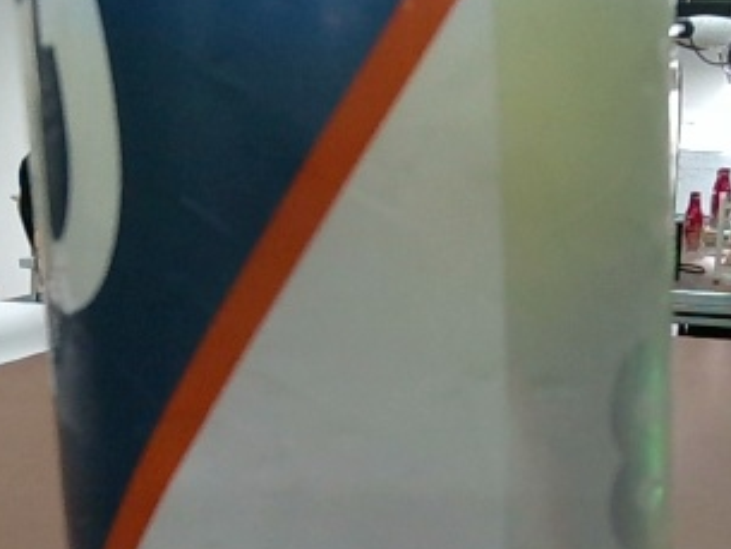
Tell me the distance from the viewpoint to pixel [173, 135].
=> 3.4 in
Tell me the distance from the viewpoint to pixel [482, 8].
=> 3.2 in
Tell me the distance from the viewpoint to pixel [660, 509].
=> 3.8 in
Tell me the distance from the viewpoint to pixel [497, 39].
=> 3.3 in
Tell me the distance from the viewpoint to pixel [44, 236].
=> 3.8 in
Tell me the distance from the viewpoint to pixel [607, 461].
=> 3.5 in
